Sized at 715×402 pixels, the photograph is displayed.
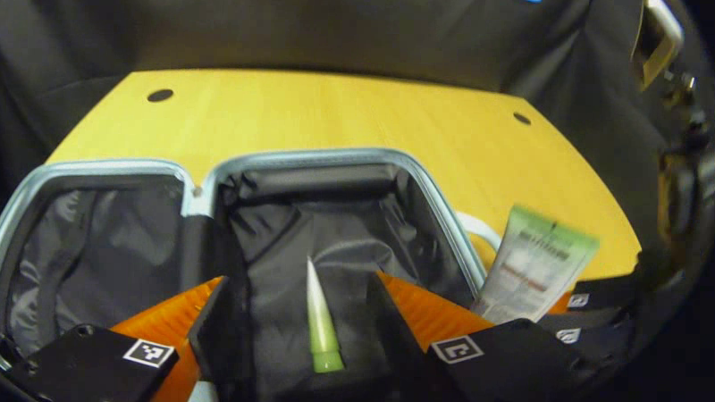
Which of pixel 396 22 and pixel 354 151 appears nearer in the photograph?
pixel 354 151

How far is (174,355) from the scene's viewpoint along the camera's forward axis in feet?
0.201

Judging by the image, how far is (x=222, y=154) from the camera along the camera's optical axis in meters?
0.364

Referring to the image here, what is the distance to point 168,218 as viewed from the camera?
0.767 ft

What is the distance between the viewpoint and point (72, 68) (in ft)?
1.153

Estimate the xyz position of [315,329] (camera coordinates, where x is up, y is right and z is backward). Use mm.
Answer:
(-126, -29, -222)

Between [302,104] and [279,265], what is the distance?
0.355 meters

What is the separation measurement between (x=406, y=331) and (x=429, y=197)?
0.723ft

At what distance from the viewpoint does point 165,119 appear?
383 millimetres

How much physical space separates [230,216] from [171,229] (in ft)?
0.216

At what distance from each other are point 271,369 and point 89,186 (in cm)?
29.7

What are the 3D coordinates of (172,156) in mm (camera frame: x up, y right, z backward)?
(65, -260, -337)

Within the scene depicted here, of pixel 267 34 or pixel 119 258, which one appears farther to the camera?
pixel 267 34

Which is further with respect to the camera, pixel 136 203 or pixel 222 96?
pixel 222 96

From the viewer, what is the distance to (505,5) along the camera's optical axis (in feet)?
1.560

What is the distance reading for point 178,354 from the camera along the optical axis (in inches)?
2.53

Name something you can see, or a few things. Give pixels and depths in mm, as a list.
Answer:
- green cap [327,361]: 204 mm
- suitcase [442,209]: 286 mm

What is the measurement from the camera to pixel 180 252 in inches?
7.91
